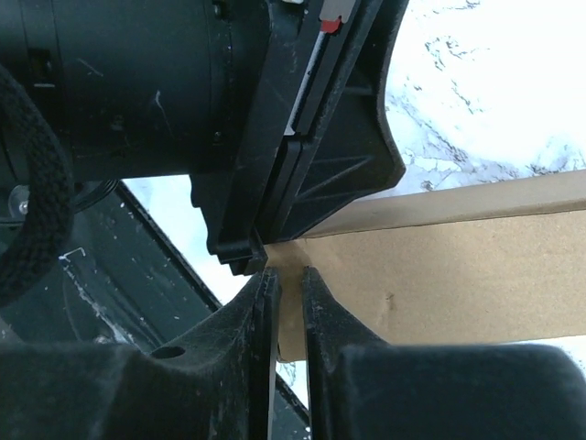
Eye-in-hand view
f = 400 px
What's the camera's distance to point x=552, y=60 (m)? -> 0.209 m
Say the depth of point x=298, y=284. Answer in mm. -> 146 mm
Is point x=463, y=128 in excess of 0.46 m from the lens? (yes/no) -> no
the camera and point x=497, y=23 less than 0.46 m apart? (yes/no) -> yes
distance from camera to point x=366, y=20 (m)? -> 0.086 m
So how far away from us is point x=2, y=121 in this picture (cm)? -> 7.6 cm
